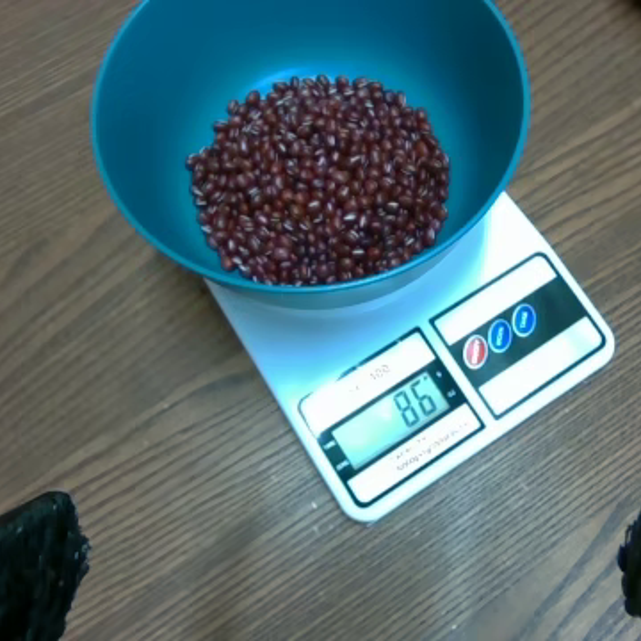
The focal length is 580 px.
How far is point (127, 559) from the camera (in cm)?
26.1
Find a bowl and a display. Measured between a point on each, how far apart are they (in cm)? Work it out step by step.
Bowl: pixel (198, 52), depth ≈ 26.5 cm
Display: pixel (412, 406), depth ≈ 26.5 cm
Gap in the image plane ≈ 19.0 cm
Depth gap = 26.5 − 26.5 = 0.0 cm
Distance = √(gap in the image plane² + depth gap²) = √(19.0² + 0.0²) = 19.0 cm
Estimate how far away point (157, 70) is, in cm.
25.0
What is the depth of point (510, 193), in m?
0.321
